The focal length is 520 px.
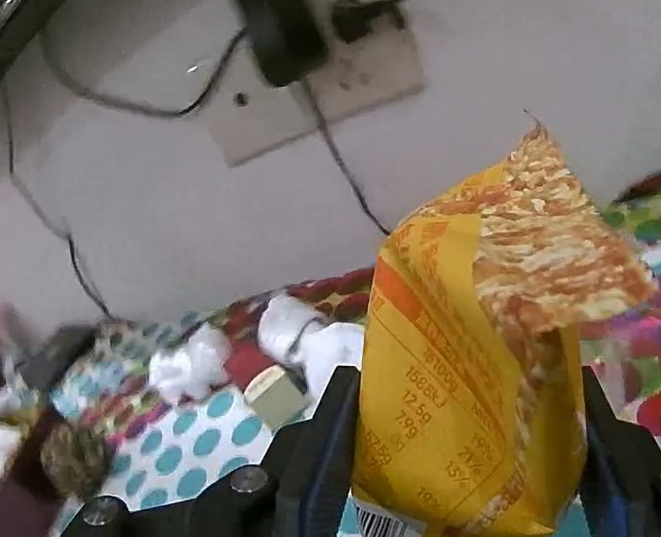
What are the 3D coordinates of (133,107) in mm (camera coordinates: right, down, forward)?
(-172, -130, 402)

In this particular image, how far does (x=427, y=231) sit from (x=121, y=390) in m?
0.44

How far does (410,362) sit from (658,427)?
0.14 m

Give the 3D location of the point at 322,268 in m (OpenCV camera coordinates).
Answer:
(-0.007, 0.000, 0.429)

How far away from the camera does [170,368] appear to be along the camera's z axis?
0.37 metres

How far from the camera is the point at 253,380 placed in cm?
30.0

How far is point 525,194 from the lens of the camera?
0.332 ft

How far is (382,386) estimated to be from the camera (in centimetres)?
10.0

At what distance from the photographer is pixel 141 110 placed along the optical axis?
402mm

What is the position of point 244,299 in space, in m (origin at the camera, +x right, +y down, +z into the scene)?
(-0.080, 0.028, 0.476)

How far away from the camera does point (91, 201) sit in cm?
49.2

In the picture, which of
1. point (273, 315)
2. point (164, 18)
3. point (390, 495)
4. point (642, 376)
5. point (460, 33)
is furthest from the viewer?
point (164, 18)

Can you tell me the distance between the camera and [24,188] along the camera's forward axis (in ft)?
1.74

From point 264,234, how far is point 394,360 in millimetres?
340

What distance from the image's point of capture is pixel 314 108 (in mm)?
339

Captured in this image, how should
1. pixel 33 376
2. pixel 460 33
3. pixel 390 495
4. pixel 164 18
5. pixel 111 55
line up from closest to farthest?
pixel 390 495 < pixel 460 33 < pixel 164 18 < pixel 111 55 < pixel 33 376

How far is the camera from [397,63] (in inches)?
11.88

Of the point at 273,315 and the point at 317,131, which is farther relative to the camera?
the point at 317,131

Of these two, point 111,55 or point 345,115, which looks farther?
point 111,55

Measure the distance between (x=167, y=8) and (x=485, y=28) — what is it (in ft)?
0.76

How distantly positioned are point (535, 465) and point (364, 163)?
29.8 centimetres

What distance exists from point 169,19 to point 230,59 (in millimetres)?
64
